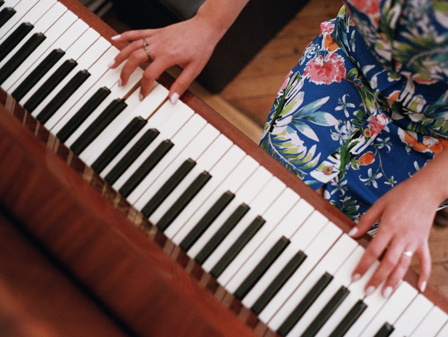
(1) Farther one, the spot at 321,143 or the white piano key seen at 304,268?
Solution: The spot at 321,143.
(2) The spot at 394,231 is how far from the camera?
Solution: 79.9 centimeters.
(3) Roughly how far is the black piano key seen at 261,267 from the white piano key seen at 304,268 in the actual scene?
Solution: 5.3 centimeters.
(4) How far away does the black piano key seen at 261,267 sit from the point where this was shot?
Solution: 78.0 centimeters.
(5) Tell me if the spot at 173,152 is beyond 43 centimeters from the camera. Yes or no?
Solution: Yes.
